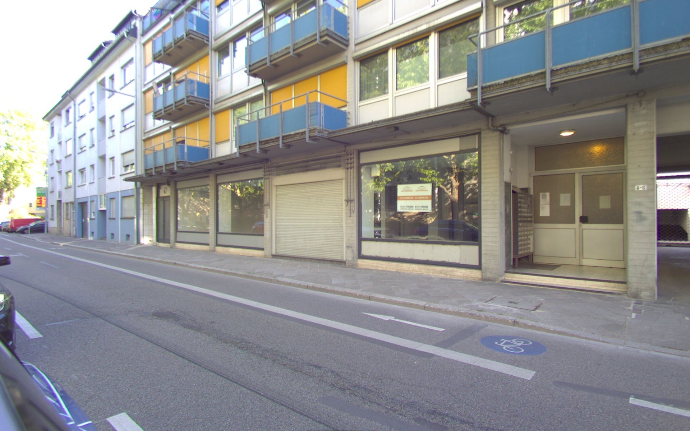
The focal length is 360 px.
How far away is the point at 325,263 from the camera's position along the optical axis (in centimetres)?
1127

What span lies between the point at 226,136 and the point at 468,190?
11061 mm

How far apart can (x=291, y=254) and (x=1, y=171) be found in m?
93.4

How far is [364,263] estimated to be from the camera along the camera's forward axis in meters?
10.2

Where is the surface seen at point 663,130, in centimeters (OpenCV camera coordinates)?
(572, -143, 632)

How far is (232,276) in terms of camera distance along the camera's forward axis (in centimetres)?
1036

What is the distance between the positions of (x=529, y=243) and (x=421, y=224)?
1082 centimetres

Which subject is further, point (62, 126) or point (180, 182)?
point (62, 126)

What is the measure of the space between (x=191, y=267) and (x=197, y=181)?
597 cm

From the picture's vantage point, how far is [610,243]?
27.8 feet

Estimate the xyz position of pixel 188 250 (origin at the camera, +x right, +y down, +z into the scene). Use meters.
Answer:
(-7.33, 1.72, 17.40)

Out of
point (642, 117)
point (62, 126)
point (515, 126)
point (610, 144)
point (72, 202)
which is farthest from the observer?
point (62, 126)

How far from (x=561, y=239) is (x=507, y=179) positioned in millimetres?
2638

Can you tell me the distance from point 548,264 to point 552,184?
2.00 meters

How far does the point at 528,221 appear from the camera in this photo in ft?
31.3

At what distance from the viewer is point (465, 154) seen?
856 cm

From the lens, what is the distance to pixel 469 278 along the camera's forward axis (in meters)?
8.26

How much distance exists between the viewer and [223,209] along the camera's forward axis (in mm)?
16016

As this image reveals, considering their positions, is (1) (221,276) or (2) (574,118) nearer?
(2) (574,118)

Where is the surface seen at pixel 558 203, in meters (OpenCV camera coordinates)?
(5.63, -0.28, 9.21)

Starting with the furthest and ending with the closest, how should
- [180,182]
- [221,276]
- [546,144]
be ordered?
1. [180,182]
2. [221,276]
3. [546,144]

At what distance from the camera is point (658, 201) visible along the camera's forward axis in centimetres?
605

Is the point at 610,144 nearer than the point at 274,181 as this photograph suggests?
Yes
